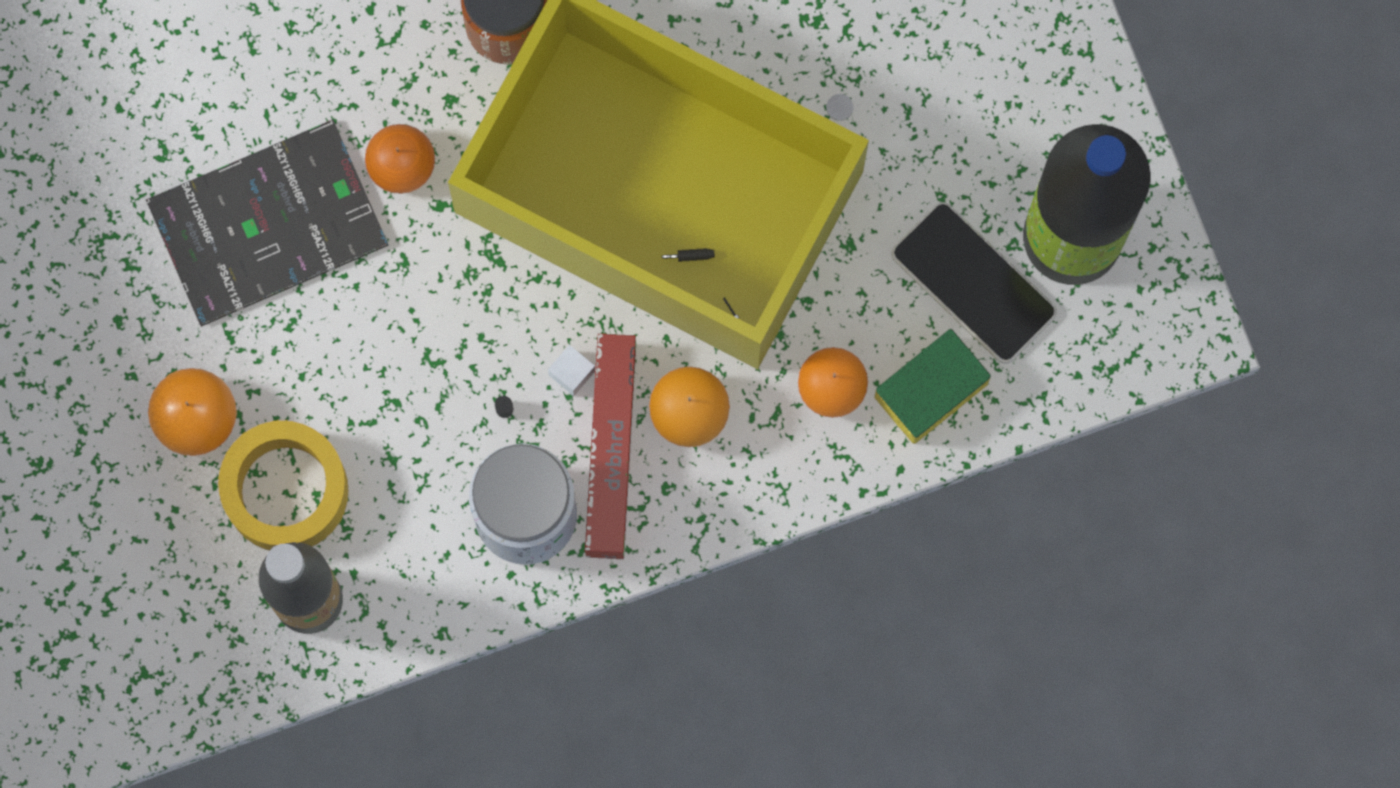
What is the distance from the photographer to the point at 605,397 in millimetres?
3741

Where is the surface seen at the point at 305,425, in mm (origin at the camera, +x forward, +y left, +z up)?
(3730, 339, -27)

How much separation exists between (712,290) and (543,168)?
184 millimetres

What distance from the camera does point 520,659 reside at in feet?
15.177

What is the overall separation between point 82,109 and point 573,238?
1.556 feet

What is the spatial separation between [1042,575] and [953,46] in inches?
37.66

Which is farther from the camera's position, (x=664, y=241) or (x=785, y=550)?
(x=785, y=550)

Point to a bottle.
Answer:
(1086,203)

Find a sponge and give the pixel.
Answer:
(932,386)

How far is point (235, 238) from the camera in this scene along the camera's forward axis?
12.459ft

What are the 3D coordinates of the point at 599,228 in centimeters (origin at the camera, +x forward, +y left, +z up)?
(380.8, 8.8, 14.5)

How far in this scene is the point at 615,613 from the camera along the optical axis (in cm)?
463.5

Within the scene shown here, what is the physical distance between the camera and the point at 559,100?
3.828 metres

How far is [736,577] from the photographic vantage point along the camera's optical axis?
4.642 meters

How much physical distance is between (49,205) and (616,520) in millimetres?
576

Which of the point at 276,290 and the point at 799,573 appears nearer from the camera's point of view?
the point at 276,290

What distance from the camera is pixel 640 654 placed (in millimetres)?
4627

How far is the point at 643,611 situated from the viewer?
15.208ft
